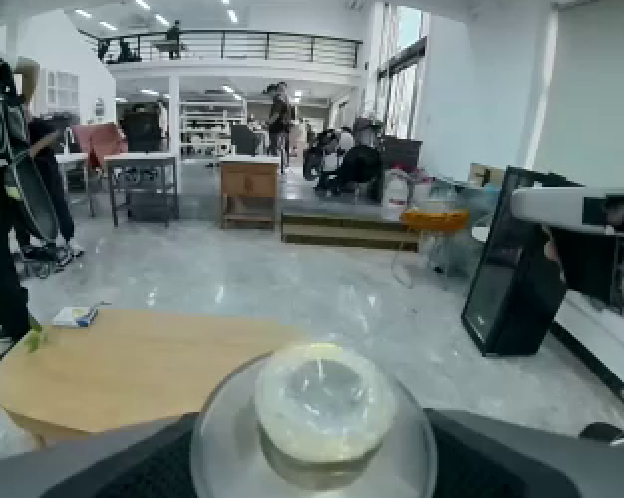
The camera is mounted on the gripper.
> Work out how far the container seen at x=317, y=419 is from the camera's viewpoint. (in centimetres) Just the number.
6.1
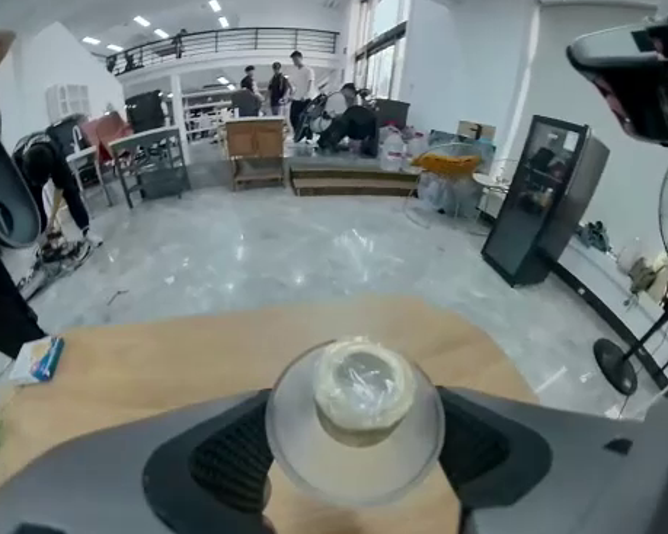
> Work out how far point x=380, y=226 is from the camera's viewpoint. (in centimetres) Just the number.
151.6
